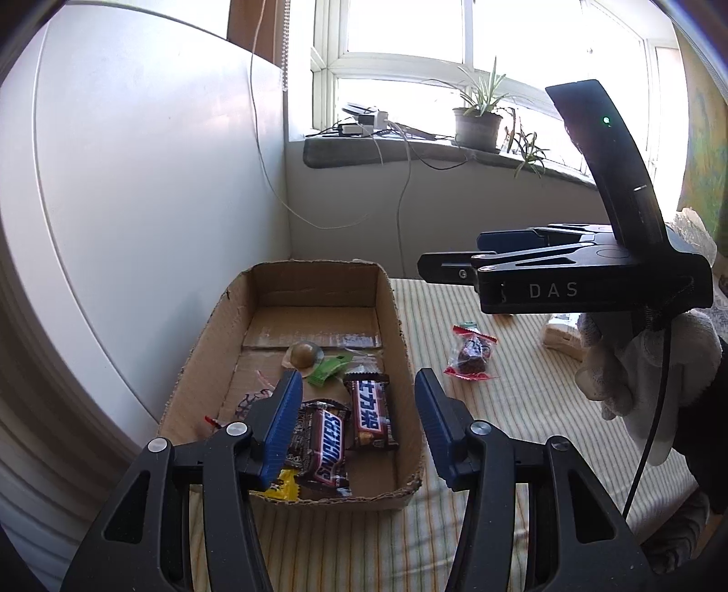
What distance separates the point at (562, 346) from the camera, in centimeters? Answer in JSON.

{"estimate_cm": 28.5}

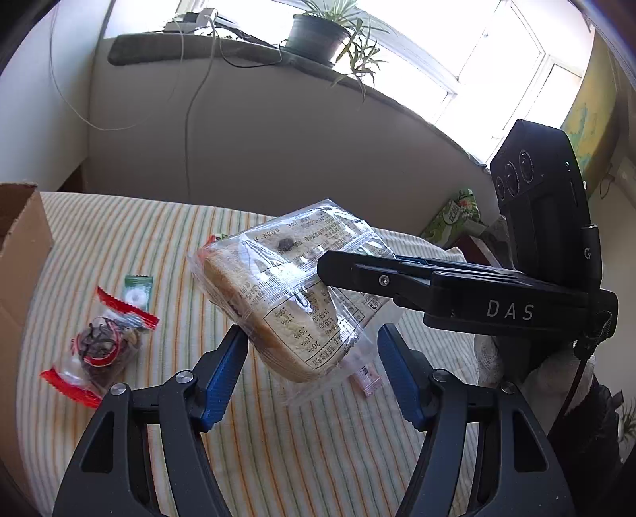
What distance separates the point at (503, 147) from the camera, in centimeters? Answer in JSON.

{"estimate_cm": 10.5}

